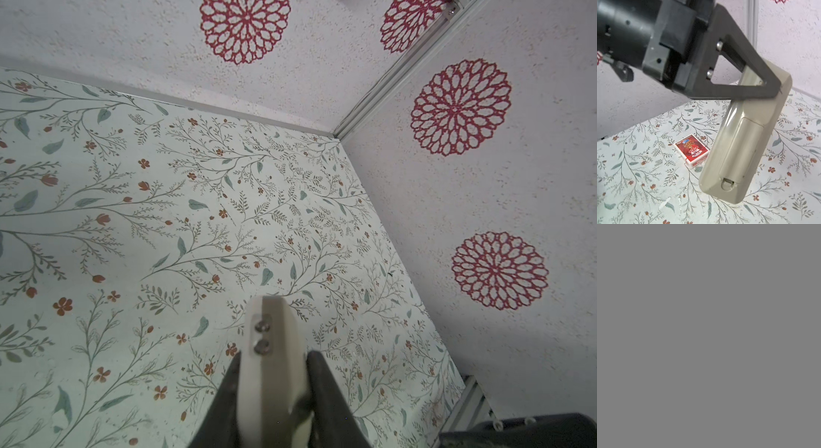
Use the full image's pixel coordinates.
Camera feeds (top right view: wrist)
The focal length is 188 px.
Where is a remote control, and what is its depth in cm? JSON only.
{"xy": [738, 149], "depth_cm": 17.3}
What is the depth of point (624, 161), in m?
0.490
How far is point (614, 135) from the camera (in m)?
0.568
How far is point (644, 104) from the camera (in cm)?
67.3
